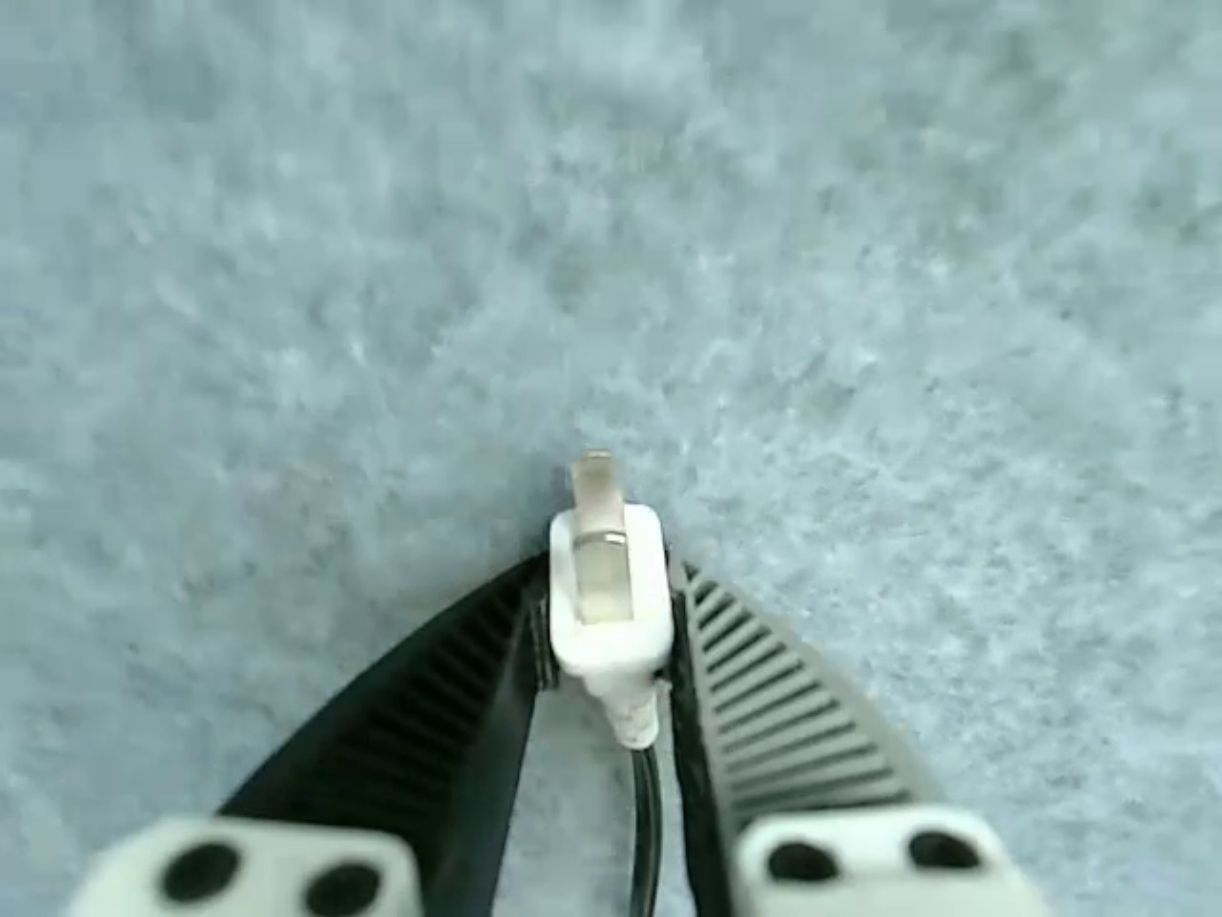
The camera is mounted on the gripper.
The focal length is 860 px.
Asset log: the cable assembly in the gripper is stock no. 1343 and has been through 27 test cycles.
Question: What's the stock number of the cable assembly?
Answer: The stock number is 1343.

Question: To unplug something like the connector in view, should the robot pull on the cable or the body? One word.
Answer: Body

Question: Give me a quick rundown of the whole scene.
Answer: A two-fingered gripper with ribbed fingers is pinching a white plug-like connector that has a pale metal-looking piece sticking out of its front. A dark cable runs back from it between the fingers. The background is a mottled blue-grey surface with nothing else on it.

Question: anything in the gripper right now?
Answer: Yes, it's holding a white connector with a dark cable between its two fingers.

